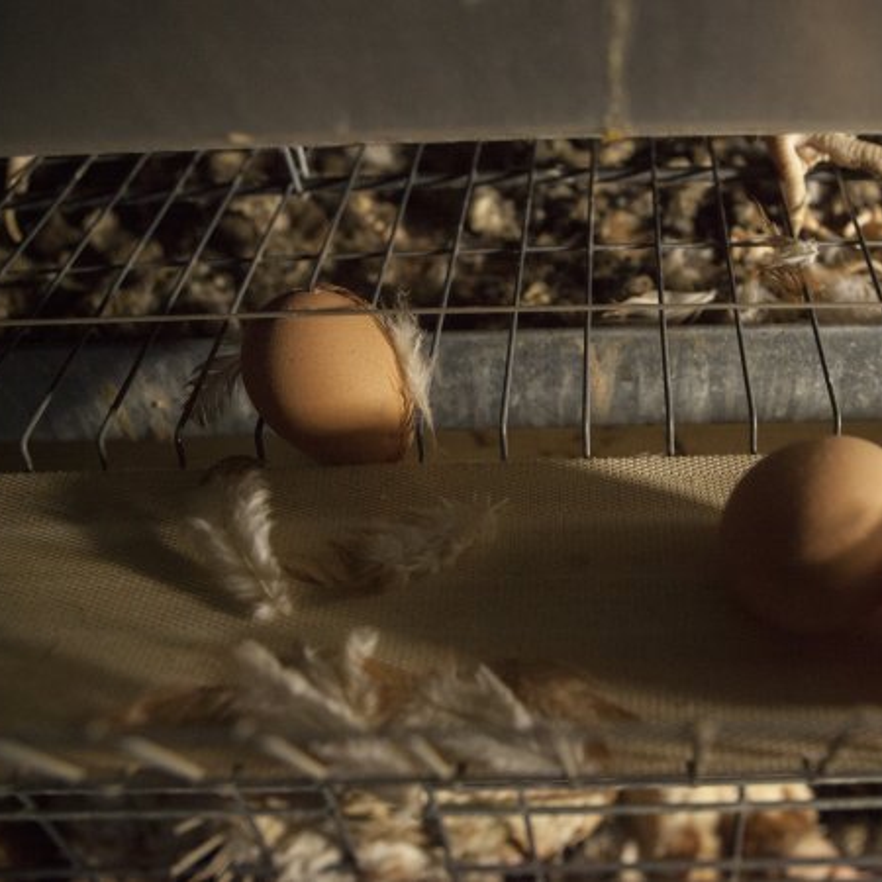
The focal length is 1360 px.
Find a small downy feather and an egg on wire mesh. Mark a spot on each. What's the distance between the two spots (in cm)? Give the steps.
Small downy feather: pixel (416, 543), depth ≈ 34.6 cm
Egg on wire mesh: pixel (328, 377), depth ≈ 36.5 cm
Gap in the image plane ≈ 5.1 cm
Depth gap = 36.5 - 34.6 = 1.9 cm
Total distance = sqrt(gap in the image plane^2 + depth gap^2) = sqrt(5.1^2 + 1.9^2) = 5.4 cm
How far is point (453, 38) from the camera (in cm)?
28.7
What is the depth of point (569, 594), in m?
0.336
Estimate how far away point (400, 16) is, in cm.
28.3
